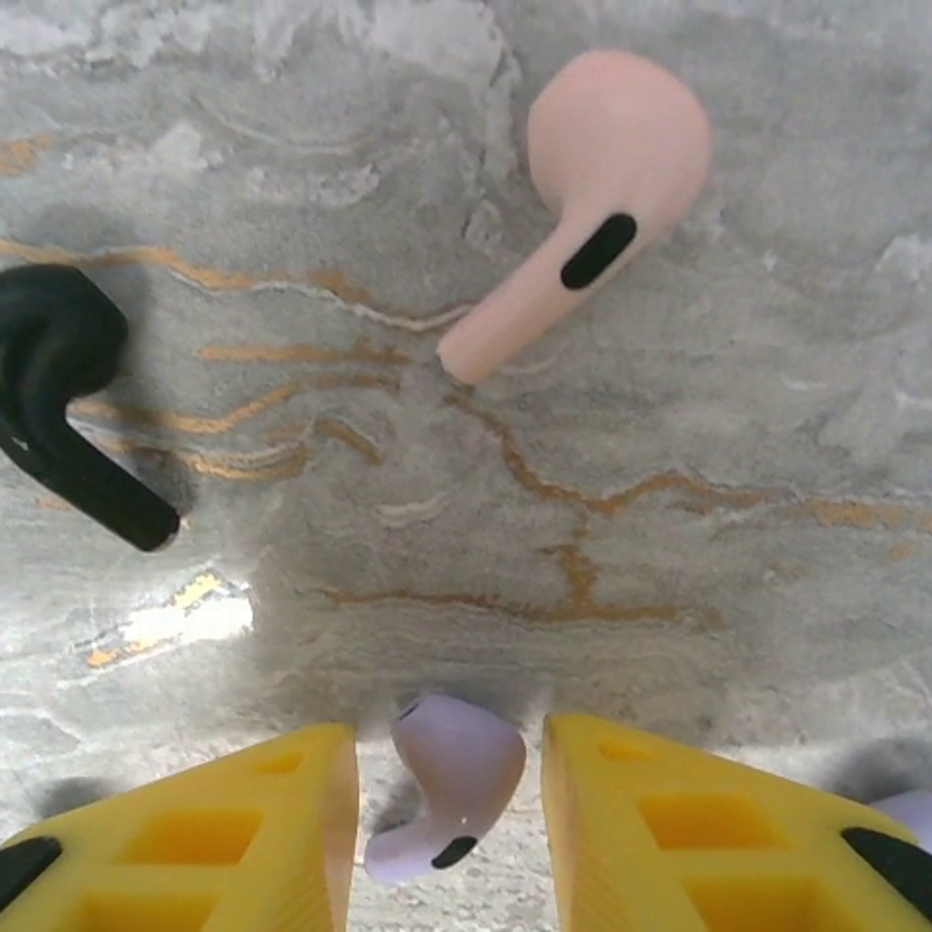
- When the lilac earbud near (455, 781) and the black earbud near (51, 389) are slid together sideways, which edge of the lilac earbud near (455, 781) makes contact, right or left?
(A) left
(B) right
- (A) left
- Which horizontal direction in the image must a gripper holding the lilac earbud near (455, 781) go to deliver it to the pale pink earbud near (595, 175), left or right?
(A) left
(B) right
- (B) right
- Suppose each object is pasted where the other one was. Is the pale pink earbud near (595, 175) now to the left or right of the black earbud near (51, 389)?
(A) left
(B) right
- (A) left
